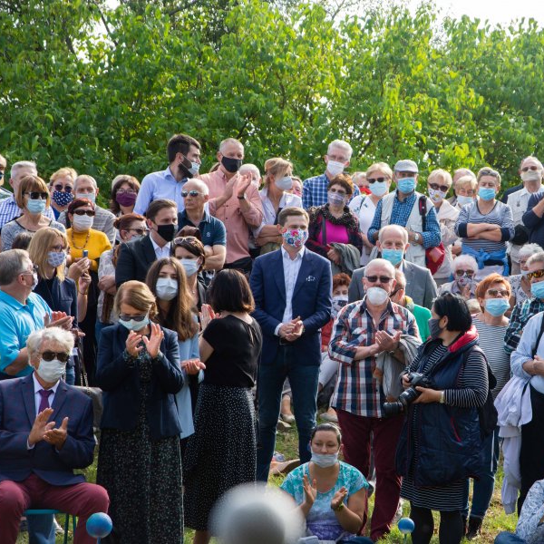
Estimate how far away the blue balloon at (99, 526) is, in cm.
558.6
